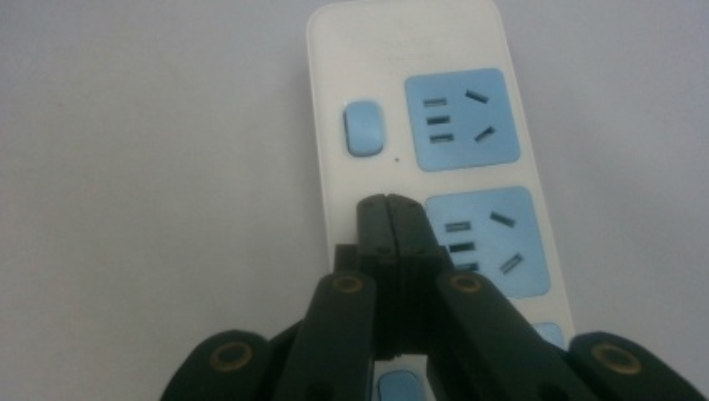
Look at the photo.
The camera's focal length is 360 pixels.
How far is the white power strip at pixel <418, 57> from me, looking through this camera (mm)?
As far as I can tell, the white power strip at pixel <418, 57> is 127 mm from the camera.

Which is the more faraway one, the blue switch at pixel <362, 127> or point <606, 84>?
Between the blue switch at pixel <362, 127> and point <606, 84>, the more distant from the lens is point <606, 84>.

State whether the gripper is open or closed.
Closed

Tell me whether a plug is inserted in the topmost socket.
No, the topmost socket is empty.

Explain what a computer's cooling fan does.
It moves air over or away from hot components to keep the computer from overheating.

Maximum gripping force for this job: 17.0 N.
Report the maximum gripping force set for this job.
17.0 N

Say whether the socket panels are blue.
Yes, the socket panels are blue.

